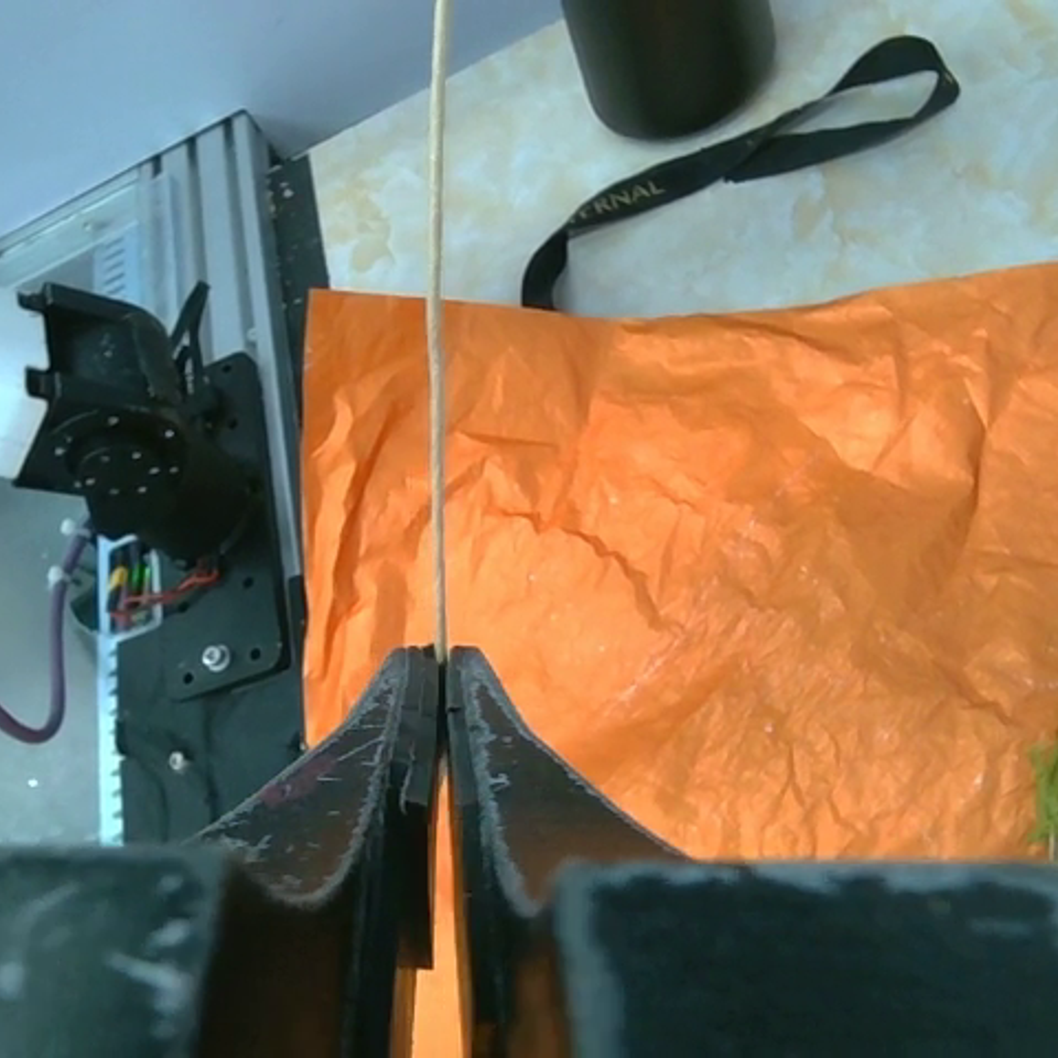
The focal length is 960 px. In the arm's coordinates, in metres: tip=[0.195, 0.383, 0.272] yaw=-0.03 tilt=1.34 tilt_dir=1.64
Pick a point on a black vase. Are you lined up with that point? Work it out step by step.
Black vase: pixel (673, 56)
Where the gripper would land if it went straight down: (687, 862)
Gap right in the image ~ 0.038 m
Gap up in the image ~ 0.361 m
Image right, in the arm's axes = (cos(yaw), sin(yaw)) = (cos(-0.03), sin(-0.03)) = (1.000, -0.030)
Image up, in the arm's axes = (-sin(yaw), cos(yaw)) = (0.030, 1.000)
Move = gap right * image right + gap up * image up = 0.038 * (1.000, -0.030) + 0.361 * (0.030, 1.000) = (0.049, 0.360) m
New position = tip + move = (0.195, 0.383) + (0.049, 0.360) = (0.244, 0.743) m
Distance to move = sqrt(0.049**2 + 0.360**2) = 0.363 m
Lined up (within 0.02 m)? 0.363 >= 0.02, so no
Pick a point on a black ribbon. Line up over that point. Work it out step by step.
Black ribbon: pixel (770, 148)
Where the gripper would land if it went straight down: (687, 862)
Gap right in the image ~ 0.076 m
Gap up in the image ~ 0.335 m
Image right, in the arm's axes = (cos(yaw), sin(yaw)) = (cos(-0.03), sin(-0.03)) = (1.000, -0.030)
Image up, in the arm's axes = (-sin(yaw), cos(yaw)) = (0.030, 1.000)
Move = gap right * image right + gap up * image up = 0.076 * (1.000, -0.030) + 0.335 * (0.030, 1.000) = (0.086, 0.333) m
New position = tip + move = (0.195, 0.383) + (0.086, 0.333) = (0.281, 0.716) m
Distance to move = sqrt(0.086**2 + 0.333**2) = 0.344 m
Lined up to begin with (within 0.02 m)? 0.344 >= 0.02, so no
